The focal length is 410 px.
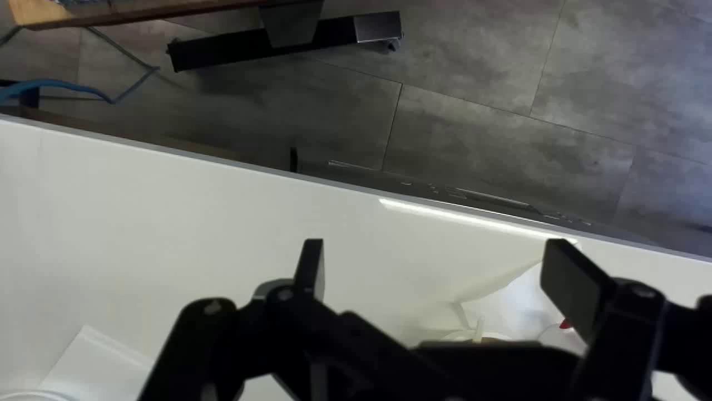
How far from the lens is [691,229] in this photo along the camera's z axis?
5.097ft

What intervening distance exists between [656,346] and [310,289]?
0.086 meters

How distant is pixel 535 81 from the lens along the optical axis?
133.8 cm

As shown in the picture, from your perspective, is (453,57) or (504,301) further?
(453,57)

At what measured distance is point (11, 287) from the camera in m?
0.432

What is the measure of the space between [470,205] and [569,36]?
3.645 feet

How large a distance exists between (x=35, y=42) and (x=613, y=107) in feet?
5.840

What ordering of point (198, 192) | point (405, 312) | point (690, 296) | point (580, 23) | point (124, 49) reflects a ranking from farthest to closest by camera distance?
1. point (580, 23)
2. point (124, 49)
3. point (690, 296)
4. point (405, 312)
5. point (198, 192)

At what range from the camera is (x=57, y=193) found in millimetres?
416

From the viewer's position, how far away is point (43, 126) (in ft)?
1.324

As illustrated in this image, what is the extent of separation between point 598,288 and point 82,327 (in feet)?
1.682

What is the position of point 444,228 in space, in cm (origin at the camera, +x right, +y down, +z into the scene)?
(10.2, 3.0, 48.7)

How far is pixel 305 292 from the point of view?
0.119 meters

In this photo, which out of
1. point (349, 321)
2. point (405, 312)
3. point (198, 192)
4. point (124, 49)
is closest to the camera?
point (349, 321)

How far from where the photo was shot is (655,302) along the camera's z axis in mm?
112

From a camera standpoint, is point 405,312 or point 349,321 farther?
point 405,312

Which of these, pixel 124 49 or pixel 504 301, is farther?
pixel 124 49

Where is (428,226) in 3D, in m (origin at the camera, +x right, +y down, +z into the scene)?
(0.083, 0.028, 0.483)

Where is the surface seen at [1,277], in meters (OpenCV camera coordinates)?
(-0.374, 0.078, 0.428)

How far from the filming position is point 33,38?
3.688ft

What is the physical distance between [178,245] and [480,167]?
113.5 cm

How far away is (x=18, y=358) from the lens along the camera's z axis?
44.9 centimetres

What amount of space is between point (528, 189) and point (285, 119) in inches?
33.97
